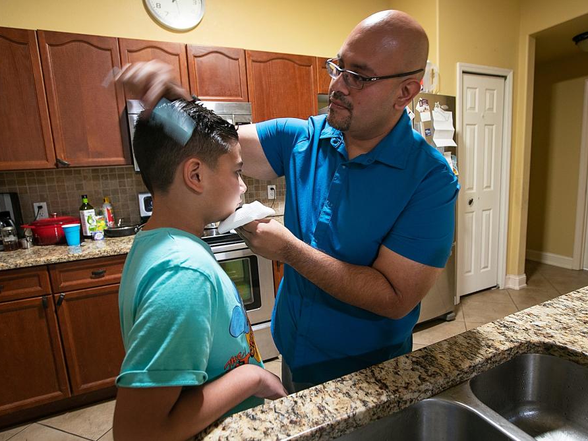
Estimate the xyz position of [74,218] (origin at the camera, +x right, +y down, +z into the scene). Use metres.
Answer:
(-1.53, -0.01, 2.34)

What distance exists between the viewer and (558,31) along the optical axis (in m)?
3.19

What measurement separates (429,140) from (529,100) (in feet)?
4.98

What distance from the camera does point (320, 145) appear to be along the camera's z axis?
3.43ft

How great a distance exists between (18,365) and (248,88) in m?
2.26

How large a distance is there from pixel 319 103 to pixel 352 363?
2.44 m

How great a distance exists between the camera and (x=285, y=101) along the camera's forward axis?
264cm

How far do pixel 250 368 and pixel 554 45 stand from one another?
456 cm

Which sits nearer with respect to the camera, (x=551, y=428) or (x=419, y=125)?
(x=551, y=428)

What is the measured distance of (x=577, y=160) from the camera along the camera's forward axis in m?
4.02

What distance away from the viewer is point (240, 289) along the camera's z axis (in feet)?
7.69

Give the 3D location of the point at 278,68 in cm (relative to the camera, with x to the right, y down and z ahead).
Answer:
(-12, -115, 259)

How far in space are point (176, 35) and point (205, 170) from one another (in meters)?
2.40

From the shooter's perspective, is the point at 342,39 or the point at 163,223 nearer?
the point at 163,223

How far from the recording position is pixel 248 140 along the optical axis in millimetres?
1143

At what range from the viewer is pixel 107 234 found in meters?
2.34

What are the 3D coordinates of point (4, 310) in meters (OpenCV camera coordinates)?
(-1.58, 0.49, 1.83)

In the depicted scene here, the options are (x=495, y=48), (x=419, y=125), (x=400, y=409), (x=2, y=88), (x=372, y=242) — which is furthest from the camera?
(x=495, y=48)

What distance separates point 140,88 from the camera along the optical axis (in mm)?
680

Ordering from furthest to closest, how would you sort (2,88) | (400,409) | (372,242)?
(2,88), (372,242), (400,409)

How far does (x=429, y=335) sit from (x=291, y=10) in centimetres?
298

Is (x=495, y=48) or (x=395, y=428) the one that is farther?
(x=495, y=48)

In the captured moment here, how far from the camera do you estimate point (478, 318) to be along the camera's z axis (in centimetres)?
302
